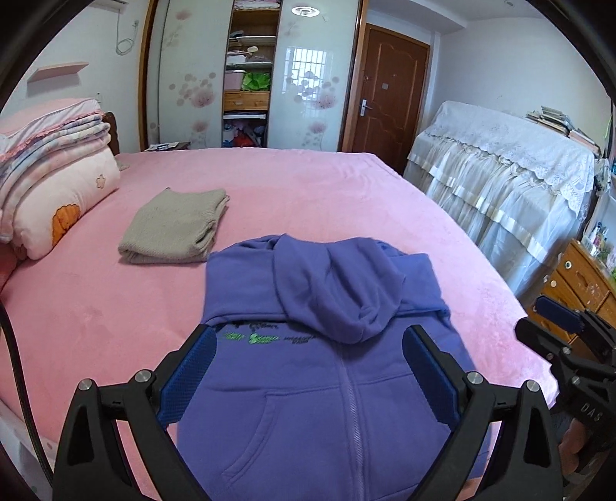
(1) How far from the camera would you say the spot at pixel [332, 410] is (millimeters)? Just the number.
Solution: 259
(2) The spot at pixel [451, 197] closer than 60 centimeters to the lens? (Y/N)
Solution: N
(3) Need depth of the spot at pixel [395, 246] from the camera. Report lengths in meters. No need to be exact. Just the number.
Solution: 0.60
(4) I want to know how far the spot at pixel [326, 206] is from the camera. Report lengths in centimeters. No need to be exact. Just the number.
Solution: 75
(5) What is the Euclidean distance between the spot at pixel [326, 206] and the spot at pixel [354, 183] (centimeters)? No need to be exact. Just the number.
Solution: 30
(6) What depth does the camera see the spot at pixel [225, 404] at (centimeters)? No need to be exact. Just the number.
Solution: 25
